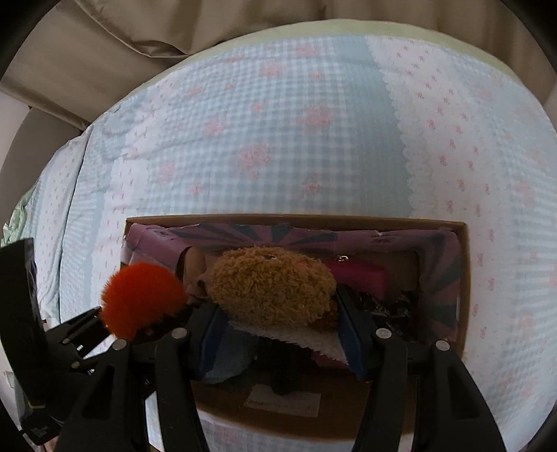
greater camera distance (pixel (251, 413), pixel (391, 172)): Pixel (391, 172).
greater camera distance (pixel (308, 304), pixel (180, 78)): Pixel (180, 78).
pixel (167, 218) range from camera: 173 mm.
d(pixel (308, 304), pixel (391, 172)): 190 mm.
camera depth of pixel (437, 209): 187 mm.
3D distance between pixel (251, 413) and pixel (437, 209): 268 mm.
Euclidean pixel (180, 78)–pixel (167, 218): 449 mm.
camera depth of pixel (377, 283): 163 mm.
